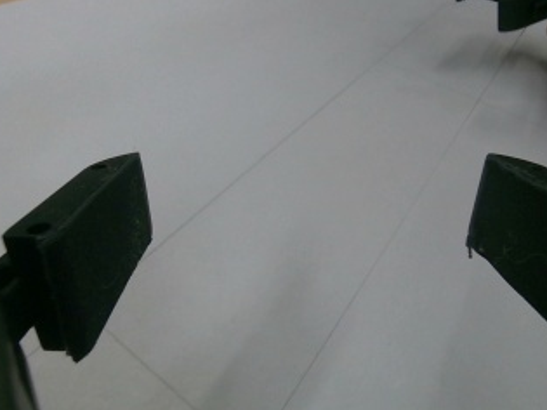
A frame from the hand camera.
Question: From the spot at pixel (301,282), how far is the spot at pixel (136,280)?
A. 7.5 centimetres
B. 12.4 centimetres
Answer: A.

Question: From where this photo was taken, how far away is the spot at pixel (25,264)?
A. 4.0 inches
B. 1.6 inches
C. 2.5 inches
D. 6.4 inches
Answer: C.

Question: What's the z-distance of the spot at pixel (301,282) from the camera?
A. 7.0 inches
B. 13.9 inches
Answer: A.

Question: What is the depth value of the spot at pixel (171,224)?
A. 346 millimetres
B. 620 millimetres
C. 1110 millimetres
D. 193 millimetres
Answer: D.

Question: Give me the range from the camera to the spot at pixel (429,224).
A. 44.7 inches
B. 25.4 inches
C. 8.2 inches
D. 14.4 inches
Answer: C.

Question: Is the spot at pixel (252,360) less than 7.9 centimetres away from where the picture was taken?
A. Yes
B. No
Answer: B.

